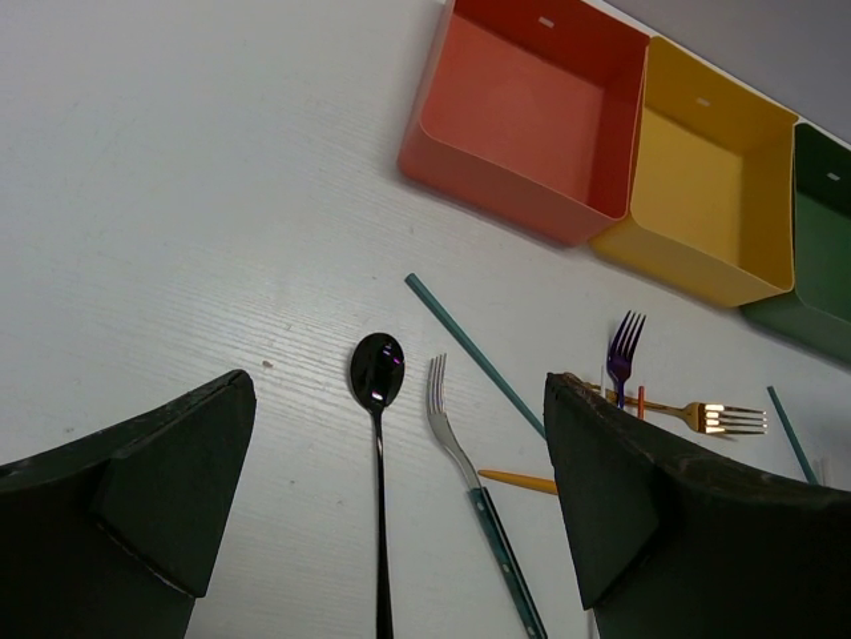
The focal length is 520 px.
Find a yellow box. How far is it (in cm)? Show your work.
Position in the image: (708, 225)
Endpoints: (683, 290), (745, 88)
Span in pixels = sqrt((745 - 683)^2 + (290 - 88)^2) = 211 px
Actual span: about 21.1 cm
Distance = focal length * actual span / span in pixels = 520 * 21.1 / 211 = 52.0 cm
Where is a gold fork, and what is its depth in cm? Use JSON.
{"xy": [705, 418], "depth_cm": 46.0}
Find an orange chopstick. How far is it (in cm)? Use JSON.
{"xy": [539, 485], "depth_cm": 39.5}
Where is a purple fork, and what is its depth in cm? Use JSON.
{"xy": [621, 349], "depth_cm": 45.1}
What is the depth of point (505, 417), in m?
0.402
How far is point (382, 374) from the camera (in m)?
0.360
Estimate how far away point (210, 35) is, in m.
0.400
